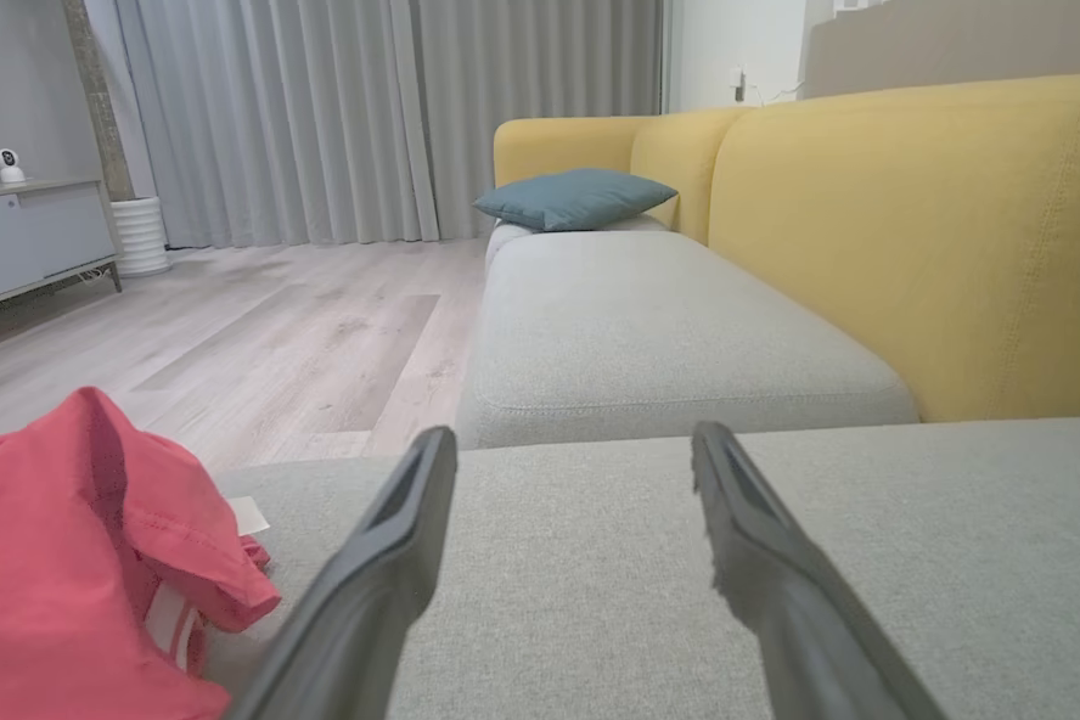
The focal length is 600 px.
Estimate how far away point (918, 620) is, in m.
0.299
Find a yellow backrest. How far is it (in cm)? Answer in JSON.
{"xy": [1012, 223], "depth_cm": 61.3}
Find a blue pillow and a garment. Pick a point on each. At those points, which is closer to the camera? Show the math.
Blue pillow: pixel (585, 198), depth: about 171.6 cm
Garment: pixel (12, 581), depth: about 22.0 cm
Compare the depths: 22.0 < 171.6
Closer: garment
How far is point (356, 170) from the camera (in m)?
3.523
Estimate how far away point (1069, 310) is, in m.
0.606
